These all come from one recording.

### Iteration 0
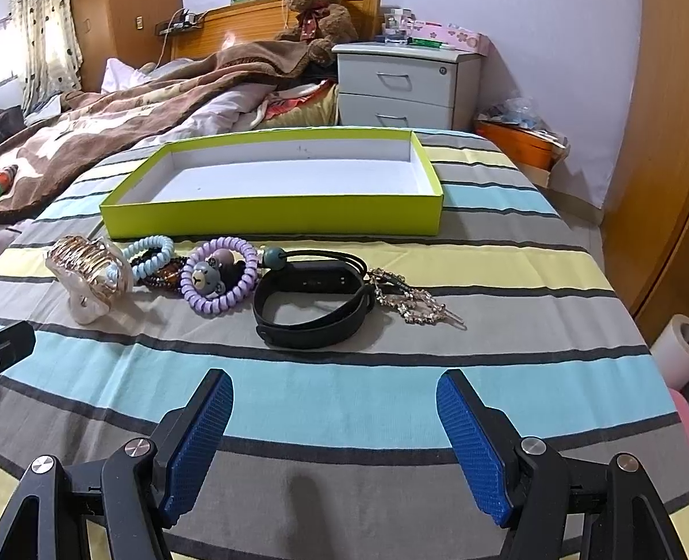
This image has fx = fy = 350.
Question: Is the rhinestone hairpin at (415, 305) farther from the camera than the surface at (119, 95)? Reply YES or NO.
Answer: NO


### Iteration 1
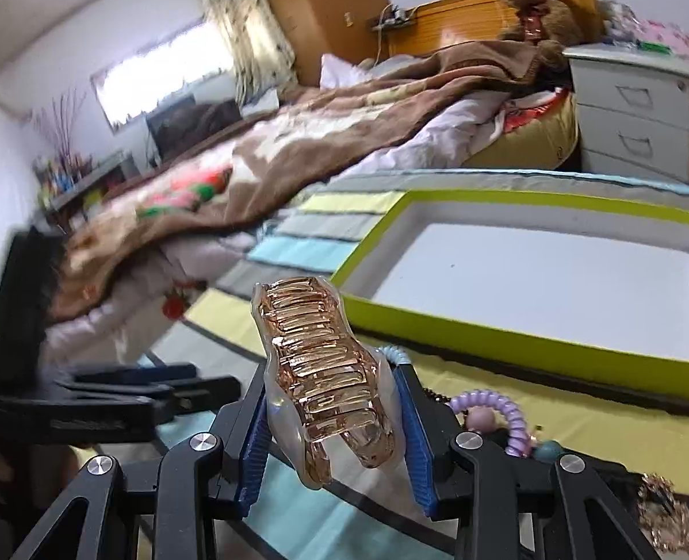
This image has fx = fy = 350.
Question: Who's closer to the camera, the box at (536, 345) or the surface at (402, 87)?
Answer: the box at (536, 345)

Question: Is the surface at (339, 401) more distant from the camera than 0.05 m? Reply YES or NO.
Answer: YES


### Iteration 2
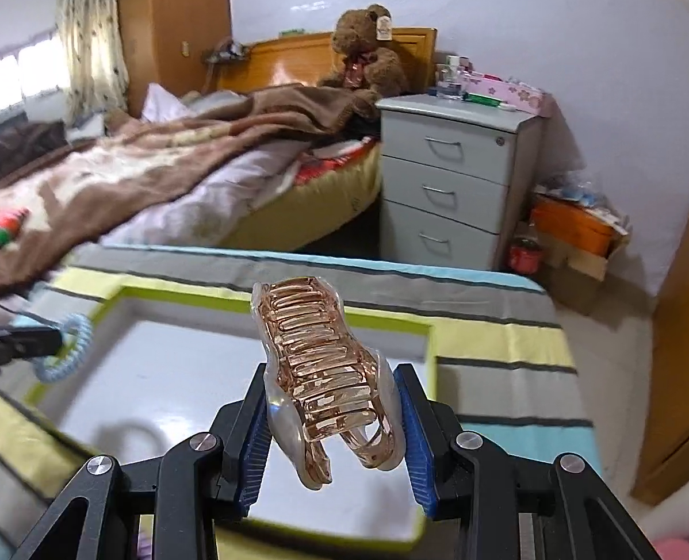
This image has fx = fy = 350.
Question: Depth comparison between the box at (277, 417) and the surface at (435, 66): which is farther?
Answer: the surface at (435, 66)

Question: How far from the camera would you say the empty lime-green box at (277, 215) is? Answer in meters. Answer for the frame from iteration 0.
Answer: 0.249 m

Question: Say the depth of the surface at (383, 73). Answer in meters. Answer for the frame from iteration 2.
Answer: 0.970 m


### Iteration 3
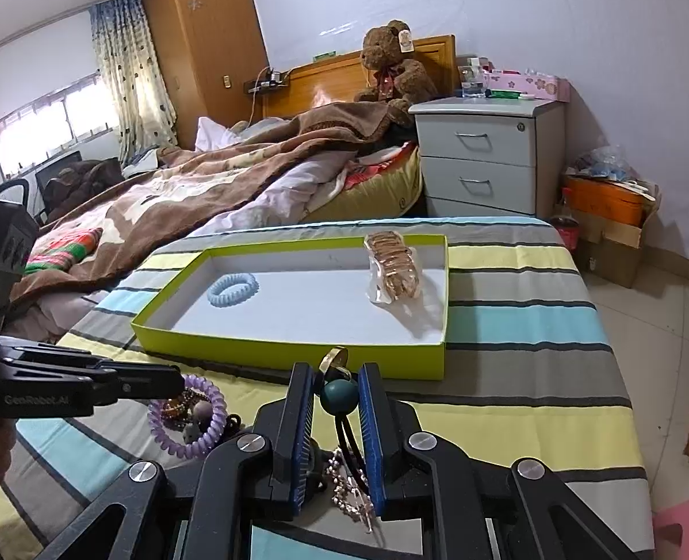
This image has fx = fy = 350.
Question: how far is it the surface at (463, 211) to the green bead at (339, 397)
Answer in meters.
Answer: 1.053 m

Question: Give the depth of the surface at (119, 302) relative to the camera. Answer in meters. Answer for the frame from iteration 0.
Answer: 0.204 m

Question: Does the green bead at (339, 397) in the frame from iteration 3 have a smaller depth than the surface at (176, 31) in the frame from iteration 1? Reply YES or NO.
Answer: YES

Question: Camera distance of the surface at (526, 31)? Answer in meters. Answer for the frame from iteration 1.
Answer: 0.852 m

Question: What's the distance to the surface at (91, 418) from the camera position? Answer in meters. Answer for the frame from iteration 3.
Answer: 0.232 m

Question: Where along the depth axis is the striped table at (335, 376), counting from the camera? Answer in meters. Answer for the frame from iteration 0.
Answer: 0.166 m

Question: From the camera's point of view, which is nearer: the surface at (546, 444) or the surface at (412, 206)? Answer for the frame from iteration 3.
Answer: the surface at (546, 444)

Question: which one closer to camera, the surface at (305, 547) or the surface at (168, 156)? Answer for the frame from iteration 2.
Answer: the surface at (305, 547)

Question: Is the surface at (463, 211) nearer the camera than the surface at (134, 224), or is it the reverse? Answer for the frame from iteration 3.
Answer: the surface at (134, 224)

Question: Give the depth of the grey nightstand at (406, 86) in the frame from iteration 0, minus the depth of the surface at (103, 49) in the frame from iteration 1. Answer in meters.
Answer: -0.859 m

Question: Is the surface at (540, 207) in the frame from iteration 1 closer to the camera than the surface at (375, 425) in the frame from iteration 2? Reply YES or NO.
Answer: NO

